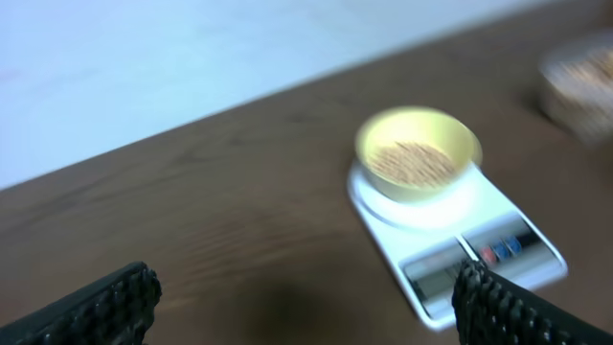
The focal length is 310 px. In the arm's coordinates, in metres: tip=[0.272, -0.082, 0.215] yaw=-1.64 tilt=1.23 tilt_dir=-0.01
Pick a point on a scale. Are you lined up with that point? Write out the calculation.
Scale: at (447, 229)
Spot straight below the gripper: below the image
Offset right in the image ≈ 0.112 m
Offset up in the image ≈ 0.139 m
Image right, in the arm's axes = (cos(yaw), sin(yaw)) = (cos(-1.64), sin(-1.64)) = (-0.069, -0.998)
Image up, in the arm's axes = (-sin(yaw), cos(yaw)) = (0.998, -0.069)
Move = offset right · image right + offset up · image up = 0.112 · (-0.069, -0.998) + 0.139 · (0.998, -0.069) = (0.131, -0.121) m
New position = tip + move = (0.272, -0.082) + (0.131, -0.121) = (0.403, -0.203) m
Length of the move = √(0.131² + (-0.121)²) = 0.178 m
Lined up (within 0.02 m)? 0.178 ≥ 0.02, so no
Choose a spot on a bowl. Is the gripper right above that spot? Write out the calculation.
Bowl: at (418, 125)
Spot straight below the gripper: below the image
Offset right in the image ≈ 0.105 m
Offset up in the image ≈ 0.255 m
Image right, in the arm's axes = (cos(yaw), sin(yaw)) = (cos(-1.64), sin(-1.64)) = (-0.069, -0.998)
Image up, in the arm's axes = (-sin(yaw), cos(yaw)) = (0.998, -0.069)
Move = offset right · image right + offset up · image up = 0.105 · (-0.069, -0.998) + 0.255 · (0.998, -0.069) = (0.247, -0.122) m
New position = tip + move = (0.272, -0.082) + (0.247, -0.122) = (0.519, -0.204) m
Length of the move = √(0.247² + (-0.122)²) = 0.275 m
Lined up (within 0.02 m)? 0.275 ≥ 0.02, so no
